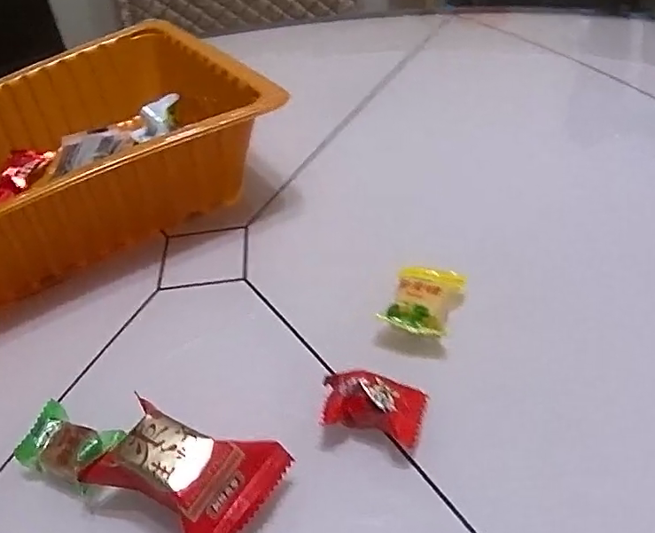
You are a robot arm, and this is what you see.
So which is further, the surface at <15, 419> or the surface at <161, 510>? the surface at <15, 419>
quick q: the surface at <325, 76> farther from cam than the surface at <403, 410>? yep
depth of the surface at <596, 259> 323 mm
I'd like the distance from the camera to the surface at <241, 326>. 303 mm
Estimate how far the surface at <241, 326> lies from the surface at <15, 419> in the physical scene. 113 mm
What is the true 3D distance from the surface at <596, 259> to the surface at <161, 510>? 242 mm
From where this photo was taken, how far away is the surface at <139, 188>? 332 mm
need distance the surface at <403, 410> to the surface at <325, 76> 339 mm
